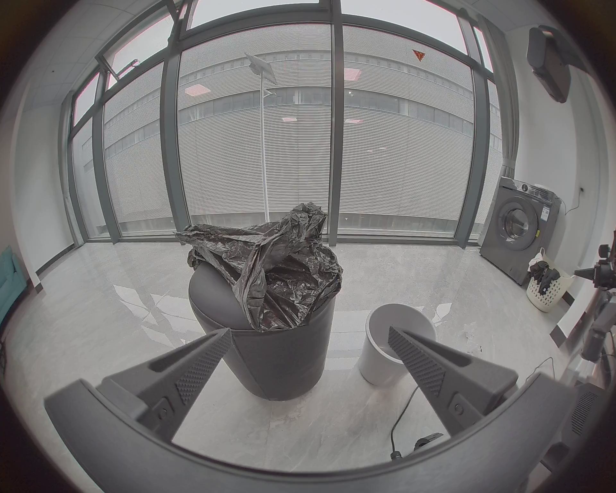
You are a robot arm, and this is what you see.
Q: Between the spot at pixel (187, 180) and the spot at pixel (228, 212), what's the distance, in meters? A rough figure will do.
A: approx 0.53 meters
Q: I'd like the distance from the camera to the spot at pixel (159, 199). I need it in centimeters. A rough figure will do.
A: It's roughly 132 centimeters from the lens.
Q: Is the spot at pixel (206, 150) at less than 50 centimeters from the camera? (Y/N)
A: N.
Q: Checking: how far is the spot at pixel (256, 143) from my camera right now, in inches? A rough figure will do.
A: Estimated at 46 inches.
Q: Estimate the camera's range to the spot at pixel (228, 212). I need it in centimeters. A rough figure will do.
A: It's 145 centimeters away.
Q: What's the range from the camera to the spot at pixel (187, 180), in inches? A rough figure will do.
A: About 51 inches.
